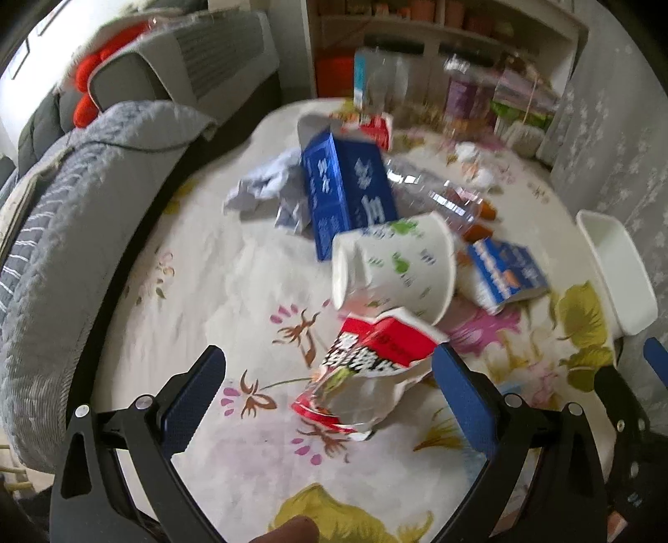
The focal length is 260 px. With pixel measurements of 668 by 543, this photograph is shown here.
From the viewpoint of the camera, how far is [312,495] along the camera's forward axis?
0.450 feet

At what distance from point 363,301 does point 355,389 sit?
5.6 centimetres

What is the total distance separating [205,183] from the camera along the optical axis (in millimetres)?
329

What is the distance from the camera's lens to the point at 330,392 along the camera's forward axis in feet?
0.444

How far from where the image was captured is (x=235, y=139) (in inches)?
25.28

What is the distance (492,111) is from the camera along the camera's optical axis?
729mm

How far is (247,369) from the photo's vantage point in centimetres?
19.2

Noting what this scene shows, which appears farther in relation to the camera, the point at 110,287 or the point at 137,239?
the point at 137,239

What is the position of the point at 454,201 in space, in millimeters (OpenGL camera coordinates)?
(124, 75, -227)

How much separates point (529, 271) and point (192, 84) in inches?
27.03

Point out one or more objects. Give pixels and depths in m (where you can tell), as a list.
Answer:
- crushed bottle [434,200]: 0.227 m
- sofa [62,233]
- desk [200,292]: 0.231 m
- cup [397,267]: 0.161 m
- blue carton [346,192]: 0.206 m
- red wrapper [368,371]: 0.141 m

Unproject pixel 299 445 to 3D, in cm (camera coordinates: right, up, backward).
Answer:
(-2.2, -12.4, -15.9)

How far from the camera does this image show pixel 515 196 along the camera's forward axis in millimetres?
279

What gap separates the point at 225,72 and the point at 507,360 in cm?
82.8

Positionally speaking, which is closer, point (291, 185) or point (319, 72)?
point (291, 185)

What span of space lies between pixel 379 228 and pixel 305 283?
91mm

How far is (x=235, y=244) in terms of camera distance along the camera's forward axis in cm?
25.9

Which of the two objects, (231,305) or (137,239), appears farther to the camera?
(137,239)
